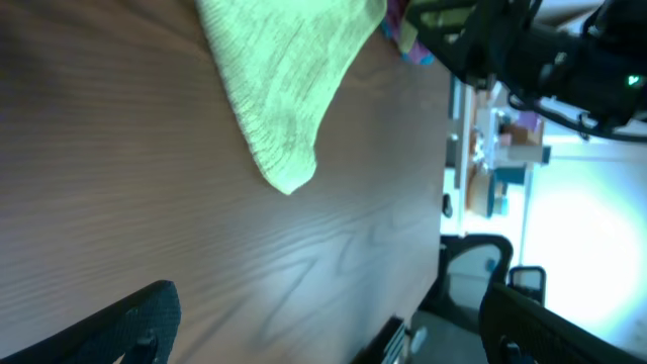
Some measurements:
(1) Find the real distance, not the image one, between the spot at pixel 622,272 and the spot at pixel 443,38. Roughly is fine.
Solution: Straight line: 357 centimetres.
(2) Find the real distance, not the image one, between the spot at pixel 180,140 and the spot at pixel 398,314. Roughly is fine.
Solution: Straight line: 58 centimetres.
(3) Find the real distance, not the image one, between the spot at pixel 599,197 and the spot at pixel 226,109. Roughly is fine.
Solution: Straight line: 345 centimetres.
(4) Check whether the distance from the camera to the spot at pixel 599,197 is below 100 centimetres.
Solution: No.
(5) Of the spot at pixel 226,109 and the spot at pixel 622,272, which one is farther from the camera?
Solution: My answer is the spot at pixel 622,272.
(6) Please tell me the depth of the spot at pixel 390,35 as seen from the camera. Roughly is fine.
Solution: The depth is 46 centimetres.
